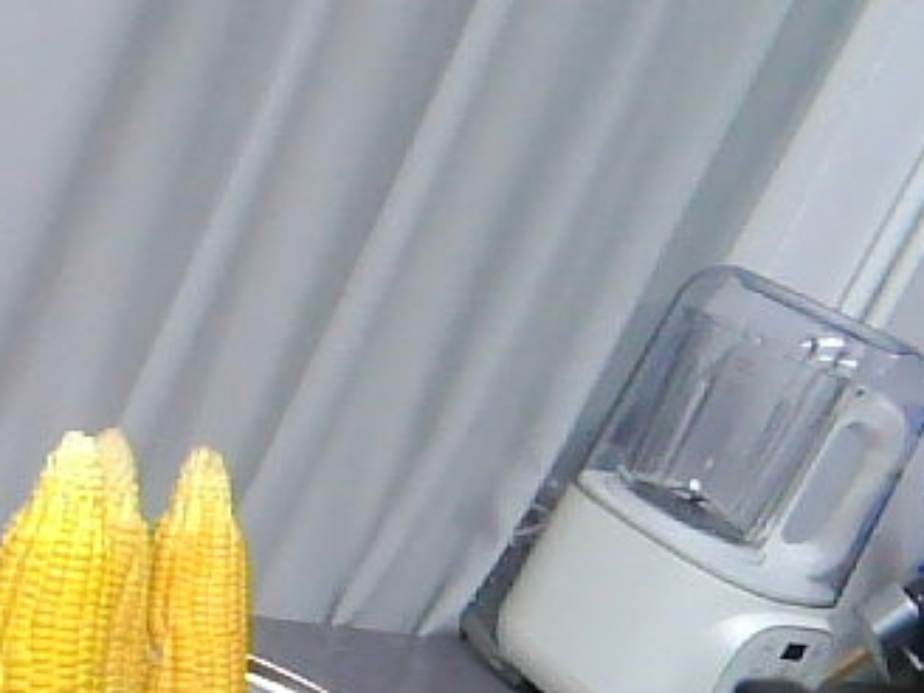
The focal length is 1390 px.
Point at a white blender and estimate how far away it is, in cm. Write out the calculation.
Location: (685, 573)
Edge pixels: (589, 455), (837, 593)
Apparent size = sqrt((837 - 589)^2 + (593 - 455)^2) = 284 px
Real size: about 21.4 cm
Depth = focal length * real size / apparent size = 1390 * 21.4 / 284 = 104.7 cm
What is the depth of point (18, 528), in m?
0.448
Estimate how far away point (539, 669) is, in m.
1.048
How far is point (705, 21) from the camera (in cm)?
96.2
